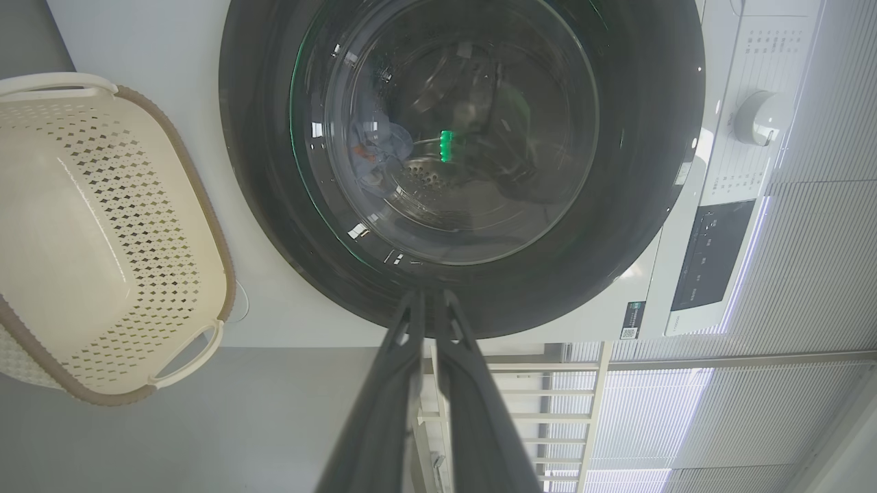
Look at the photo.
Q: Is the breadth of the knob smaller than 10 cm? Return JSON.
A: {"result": true}
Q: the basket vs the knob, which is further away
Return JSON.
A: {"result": "basket"}
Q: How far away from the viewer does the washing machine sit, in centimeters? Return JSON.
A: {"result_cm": 41.1}
